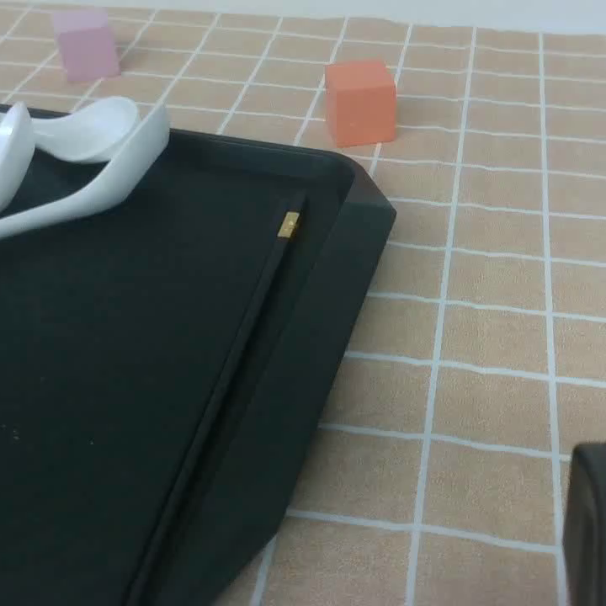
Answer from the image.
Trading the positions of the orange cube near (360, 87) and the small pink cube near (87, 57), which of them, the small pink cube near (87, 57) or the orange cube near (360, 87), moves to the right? the small pink cube
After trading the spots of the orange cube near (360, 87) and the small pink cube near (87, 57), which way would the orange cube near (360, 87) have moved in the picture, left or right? left
